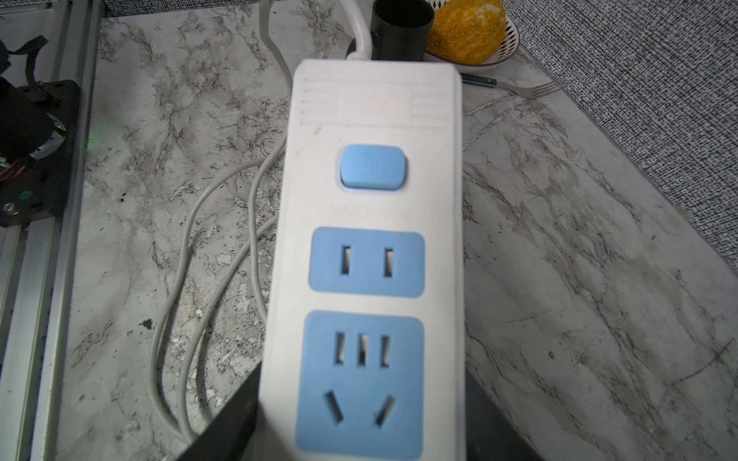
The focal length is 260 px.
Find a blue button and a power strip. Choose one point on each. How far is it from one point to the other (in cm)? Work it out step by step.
Blue button: at (373, 165), depth ≈ 7.9 cm
Power strip: at (362, 385), depth ≈ 6.4 cm
Difference across the image ≈ 5.4 cm
Depth difference = 7.9 − 6.4 = 1.5 cm
Distance = √(difference across the image² + depth difference²) = √(5.4² + 1.5²) = 5.6 cm
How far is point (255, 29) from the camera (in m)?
0.468
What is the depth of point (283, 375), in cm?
6.6
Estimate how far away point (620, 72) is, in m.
0.380
